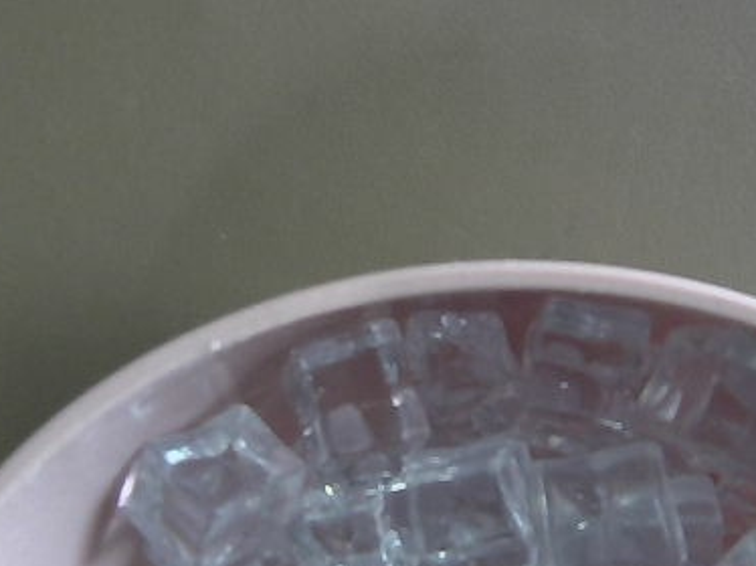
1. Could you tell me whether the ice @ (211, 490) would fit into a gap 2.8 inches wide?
yes
